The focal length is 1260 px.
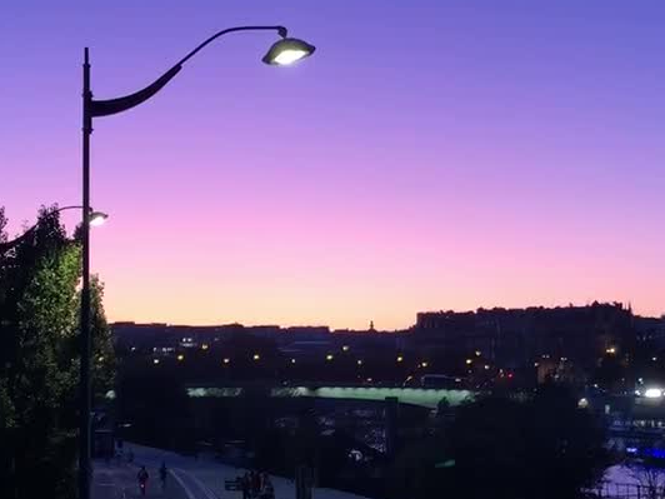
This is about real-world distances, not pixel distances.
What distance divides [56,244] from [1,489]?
4836mm

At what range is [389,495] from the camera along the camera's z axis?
7286 centimetres

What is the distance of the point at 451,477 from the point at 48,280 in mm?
42827

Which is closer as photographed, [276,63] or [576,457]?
[276,63]

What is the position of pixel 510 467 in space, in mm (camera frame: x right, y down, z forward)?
(8733, 10661, 61597)

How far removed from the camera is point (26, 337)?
78.1 feet

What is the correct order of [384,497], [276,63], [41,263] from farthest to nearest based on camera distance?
[384,497]
[41,263]
[276,63]

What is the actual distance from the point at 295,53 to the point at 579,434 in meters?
54.3

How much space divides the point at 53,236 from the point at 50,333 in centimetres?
226

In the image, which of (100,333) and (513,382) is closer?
(100,333)

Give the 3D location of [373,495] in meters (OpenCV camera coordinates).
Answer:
(2.49, 15.04, 76.87)

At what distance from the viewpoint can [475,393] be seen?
239 ft

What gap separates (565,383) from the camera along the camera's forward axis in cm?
6830

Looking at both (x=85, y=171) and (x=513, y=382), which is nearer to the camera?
(x=85, y=171)

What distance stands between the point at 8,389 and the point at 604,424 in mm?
49721

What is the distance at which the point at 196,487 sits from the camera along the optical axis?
2788 inches

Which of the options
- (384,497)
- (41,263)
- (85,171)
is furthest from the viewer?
(384,497)

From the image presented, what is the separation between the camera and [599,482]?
6369cm

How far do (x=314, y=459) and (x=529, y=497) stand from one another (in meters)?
18.9

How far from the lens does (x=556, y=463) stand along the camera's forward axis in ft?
205

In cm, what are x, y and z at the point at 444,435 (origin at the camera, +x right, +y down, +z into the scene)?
(585, 974, 6578)

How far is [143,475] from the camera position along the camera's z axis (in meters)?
62.0

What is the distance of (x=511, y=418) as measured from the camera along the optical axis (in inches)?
2493
